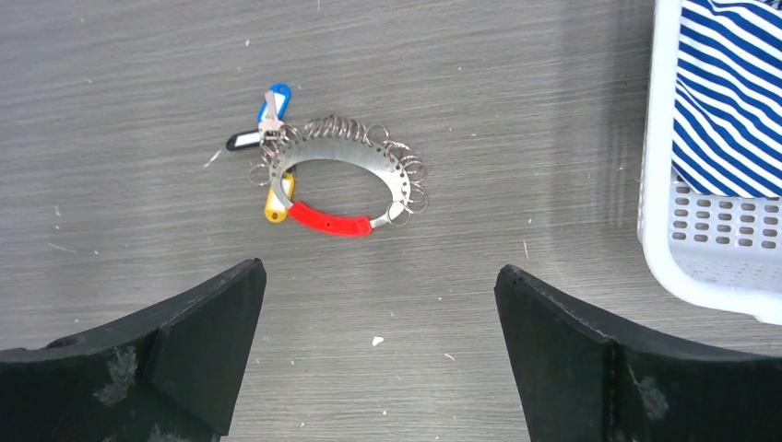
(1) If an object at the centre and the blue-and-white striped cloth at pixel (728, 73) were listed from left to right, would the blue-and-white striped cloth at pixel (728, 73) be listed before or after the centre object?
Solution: After
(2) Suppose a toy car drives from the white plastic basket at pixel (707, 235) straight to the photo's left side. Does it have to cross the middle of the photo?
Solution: Yes
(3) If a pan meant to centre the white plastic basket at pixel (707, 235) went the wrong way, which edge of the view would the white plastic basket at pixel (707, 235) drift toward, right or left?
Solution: Right
